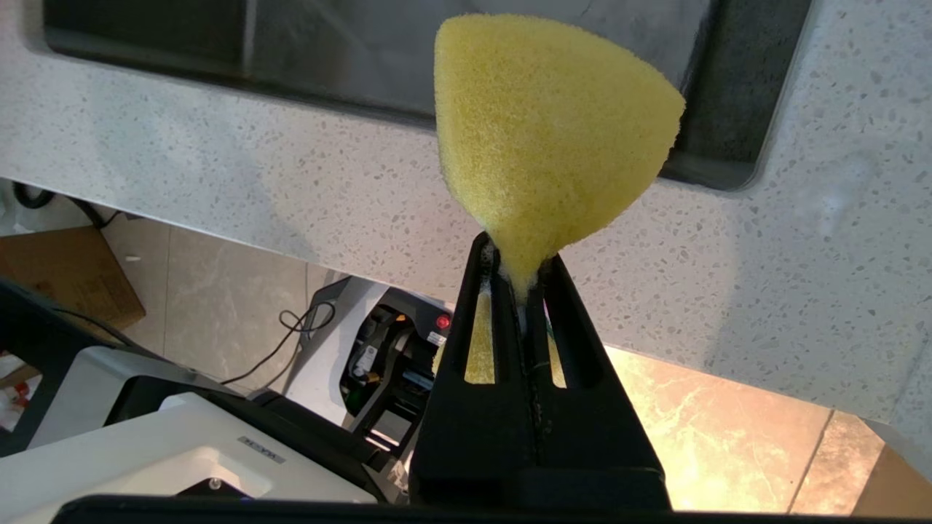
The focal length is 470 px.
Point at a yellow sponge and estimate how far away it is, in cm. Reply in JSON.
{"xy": [558, 110], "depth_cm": 10.4}
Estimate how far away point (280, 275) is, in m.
1.36
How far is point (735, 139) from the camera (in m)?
0.29
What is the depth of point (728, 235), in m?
0.25
